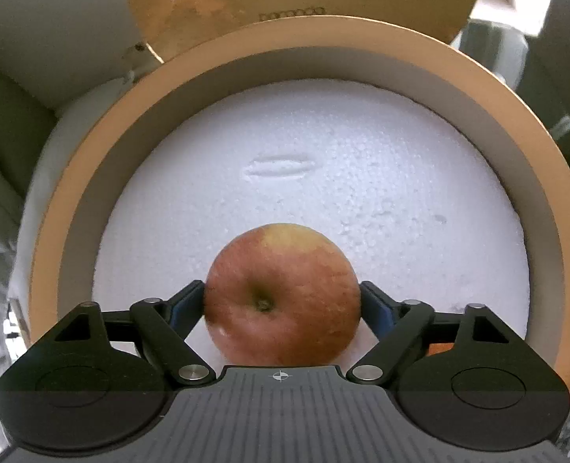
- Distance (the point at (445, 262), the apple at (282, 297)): 4 in
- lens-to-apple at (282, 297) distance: 4 in
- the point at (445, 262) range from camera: 6 in
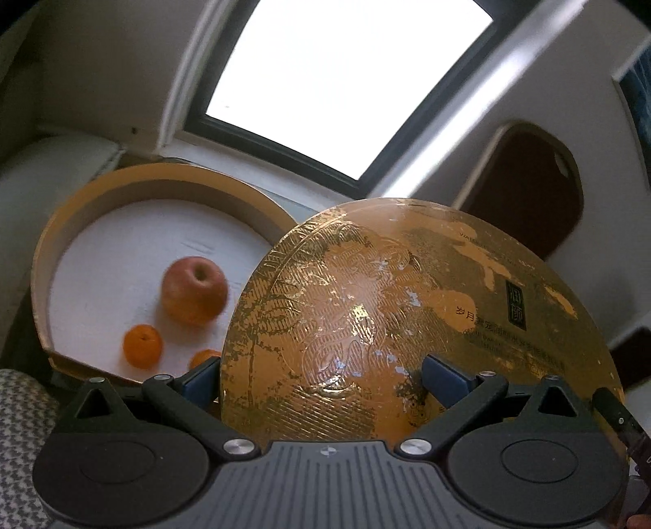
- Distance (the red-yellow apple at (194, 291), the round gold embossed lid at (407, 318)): 9 in
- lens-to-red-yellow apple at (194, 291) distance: 11 in
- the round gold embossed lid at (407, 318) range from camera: 6 in
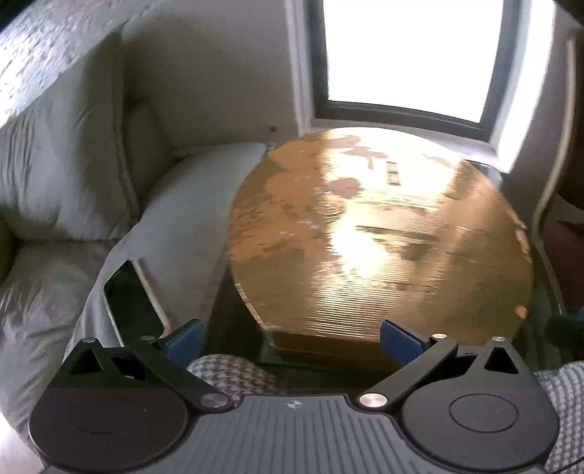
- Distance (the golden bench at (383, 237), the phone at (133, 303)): 13 in
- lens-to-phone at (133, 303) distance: 13 in
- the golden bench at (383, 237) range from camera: 10 in
